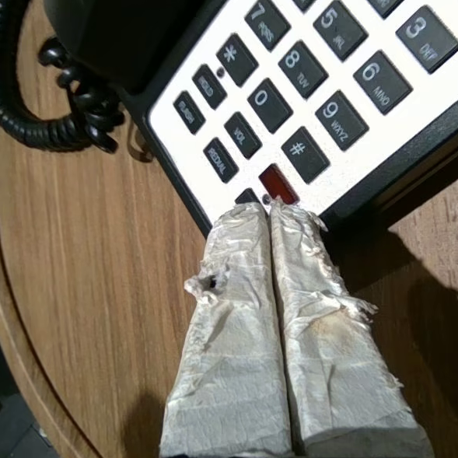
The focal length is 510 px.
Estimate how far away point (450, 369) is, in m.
0.172
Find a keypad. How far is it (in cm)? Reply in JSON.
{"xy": [305, 73], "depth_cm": 15.0}
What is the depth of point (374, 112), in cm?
14.0
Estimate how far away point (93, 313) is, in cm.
27.0
